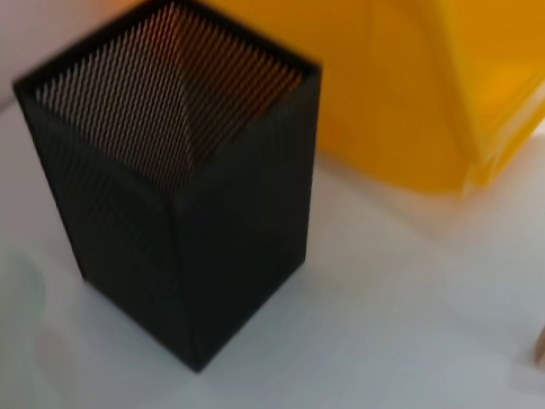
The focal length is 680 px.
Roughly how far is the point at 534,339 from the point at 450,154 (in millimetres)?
83

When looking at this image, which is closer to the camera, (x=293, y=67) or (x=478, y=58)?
(x=293, y=67)

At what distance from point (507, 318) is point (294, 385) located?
0.096 meters

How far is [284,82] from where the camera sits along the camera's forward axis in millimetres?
240

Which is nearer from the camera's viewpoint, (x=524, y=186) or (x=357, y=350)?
(x=357, y=350)

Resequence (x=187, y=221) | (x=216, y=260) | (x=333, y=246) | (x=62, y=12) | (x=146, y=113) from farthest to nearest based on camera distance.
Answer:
1. (x=62, y=12)
2. (x=333, y=246)
3. (x=146, y=113)
4. (x=216, y=260)
5. (x=187, y=221)

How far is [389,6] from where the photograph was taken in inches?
10.17

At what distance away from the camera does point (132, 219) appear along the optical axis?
217 mm

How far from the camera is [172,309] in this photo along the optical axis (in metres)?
0.247

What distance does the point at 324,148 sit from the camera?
0.352m

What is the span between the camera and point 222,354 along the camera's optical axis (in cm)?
28.3

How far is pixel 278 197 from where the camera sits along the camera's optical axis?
0.822 feet

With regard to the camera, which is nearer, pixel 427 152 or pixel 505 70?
pixel 427 152

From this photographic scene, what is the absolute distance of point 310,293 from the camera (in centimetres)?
30.2

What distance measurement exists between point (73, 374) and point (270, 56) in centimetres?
14.8

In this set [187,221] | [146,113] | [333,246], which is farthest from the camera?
[333,246]

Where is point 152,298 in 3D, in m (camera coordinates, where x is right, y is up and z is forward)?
(-0.044, -0.035, 0.254)

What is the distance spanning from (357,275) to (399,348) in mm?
38

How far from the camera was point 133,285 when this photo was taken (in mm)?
259

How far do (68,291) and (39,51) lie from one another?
0.474 feet

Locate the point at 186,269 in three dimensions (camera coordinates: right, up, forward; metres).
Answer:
(-0.028, -0.021, 0.222)

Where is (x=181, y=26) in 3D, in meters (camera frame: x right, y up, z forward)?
(-0.035, 0.068, 0.259)

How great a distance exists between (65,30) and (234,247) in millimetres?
202
